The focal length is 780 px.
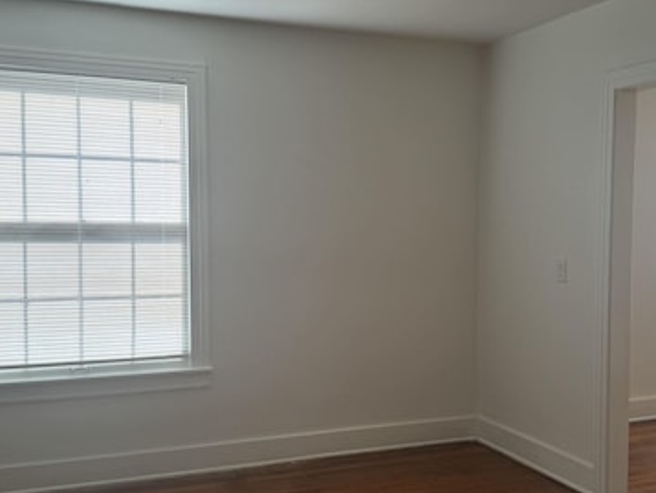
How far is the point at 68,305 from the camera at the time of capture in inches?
166

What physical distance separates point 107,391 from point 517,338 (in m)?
2.39

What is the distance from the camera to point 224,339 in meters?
4.50

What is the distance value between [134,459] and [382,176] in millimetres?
2179

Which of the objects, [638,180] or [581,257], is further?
[638,180]

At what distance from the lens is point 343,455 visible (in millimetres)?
4729

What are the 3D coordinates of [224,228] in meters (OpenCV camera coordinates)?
(-0.59, -0.10, 4.48)

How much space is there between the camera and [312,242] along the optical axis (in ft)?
15.3

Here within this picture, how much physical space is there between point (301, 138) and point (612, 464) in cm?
250

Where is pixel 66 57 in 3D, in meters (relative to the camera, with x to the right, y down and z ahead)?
(-1.35, -0.98, 4.16)

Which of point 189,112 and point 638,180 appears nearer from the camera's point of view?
point 189,112

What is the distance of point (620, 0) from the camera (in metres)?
3.78

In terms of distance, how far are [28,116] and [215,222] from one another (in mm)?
1103

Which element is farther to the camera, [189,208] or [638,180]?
[638,180]

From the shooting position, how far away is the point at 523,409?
15.1 feet

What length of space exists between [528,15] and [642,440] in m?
2.84

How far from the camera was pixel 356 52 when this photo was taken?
15.5 ft

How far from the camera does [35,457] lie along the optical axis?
13.7 ft

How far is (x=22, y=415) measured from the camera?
4141 mm

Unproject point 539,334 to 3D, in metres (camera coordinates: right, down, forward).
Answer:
(1.24, 0.51, 4.45)

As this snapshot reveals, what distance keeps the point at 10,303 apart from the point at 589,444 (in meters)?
3.11
